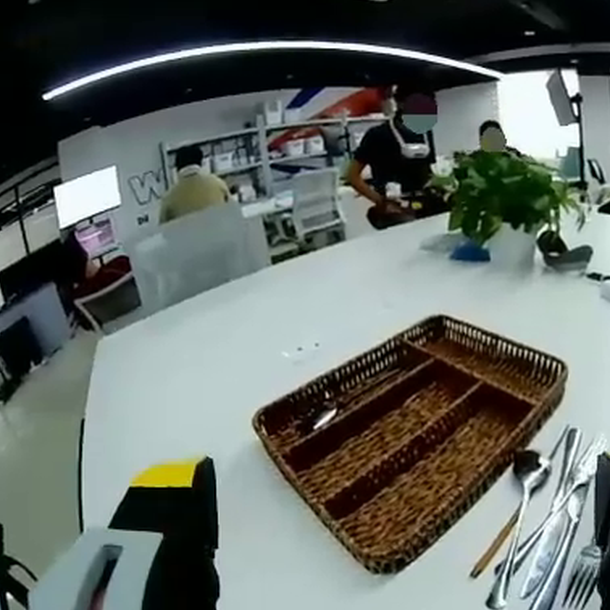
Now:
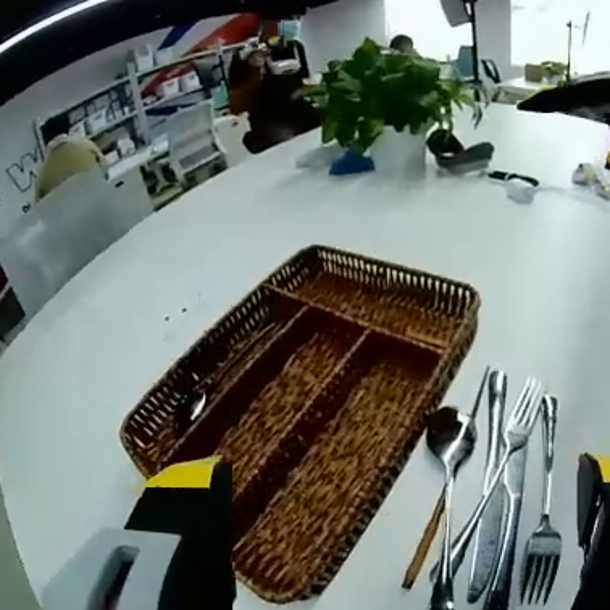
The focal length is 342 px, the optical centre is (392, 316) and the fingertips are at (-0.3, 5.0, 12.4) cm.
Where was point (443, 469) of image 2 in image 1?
[521, 491]
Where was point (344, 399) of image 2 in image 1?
[452, 431]
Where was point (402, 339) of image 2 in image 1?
[505, 391]
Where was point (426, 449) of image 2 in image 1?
[511, 475]
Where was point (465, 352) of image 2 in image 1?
[552, 411]
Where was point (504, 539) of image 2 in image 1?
[559, 553]
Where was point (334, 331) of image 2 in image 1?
[451, 382]
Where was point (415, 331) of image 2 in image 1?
[515, 391]
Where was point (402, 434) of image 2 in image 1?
[493, 459]
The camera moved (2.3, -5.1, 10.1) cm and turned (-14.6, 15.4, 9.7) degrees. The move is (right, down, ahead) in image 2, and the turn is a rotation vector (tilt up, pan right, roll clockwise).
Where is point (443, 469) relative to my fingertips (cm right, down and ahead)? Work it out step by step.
Match in image 1: (521, 491)
Lens distortion: too large to triangulate
Depth ≈ 27.6 cm
Right of the camera ≈ 4.4 cm
Down from the camera ≈ 13.4 cm
From the fingertips = (right, down, depth) − fingertips = (4.4, 13.4, 27.6) − (-0.3, 5.0, 12.4) = (4.7, 8.4, 15.2) cm
Between the fingers? no
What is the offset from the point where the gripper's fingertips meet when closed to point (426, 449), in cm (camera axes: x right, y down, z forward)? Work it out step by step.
Match in image 1: (511, 475)
Lens distortion: too large to triangulate
Depth ≈ 29.2 cm
Right of the camera ≈ 3.1 cm
Down from the camera ≈ 12.0 cm
From the fingertips = (right, down, depth) − fingertips = (3.1, 12.0, 29.2) − (-0.3, 5.0, 12.4) = (3.4, 7.0, 16.8) cm
Between the fingers? no
